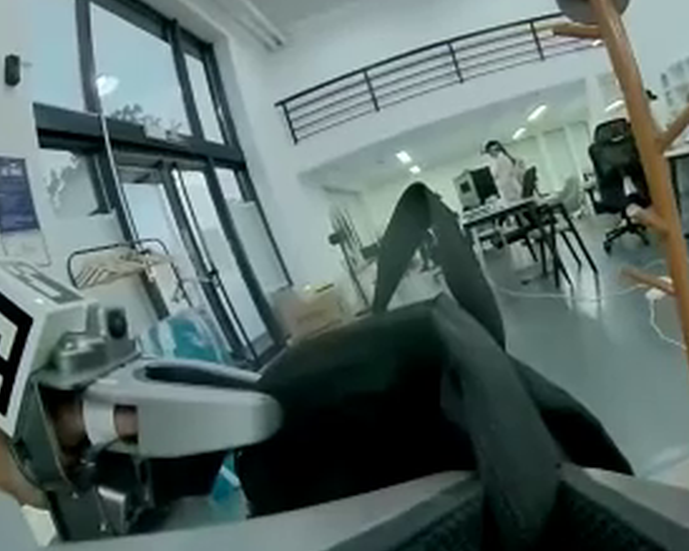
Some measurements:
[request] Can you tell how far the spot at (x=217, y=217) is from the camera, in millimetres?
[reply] 4915 millimetres
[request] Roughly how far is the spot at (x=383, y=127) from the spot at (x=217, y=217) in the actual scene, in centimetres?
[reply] 286.0 centimetres
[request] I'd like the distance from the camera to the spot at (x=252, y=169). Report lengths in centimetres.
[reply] 584.9 centimetres
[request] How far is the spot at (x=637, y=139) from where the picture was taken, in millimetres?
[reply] 374 millimetres
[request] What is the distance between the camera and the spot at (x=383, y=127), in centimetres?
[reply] 599.9 centimetres
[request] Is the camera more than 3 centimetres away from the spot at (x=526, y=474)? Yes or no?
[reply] Yes
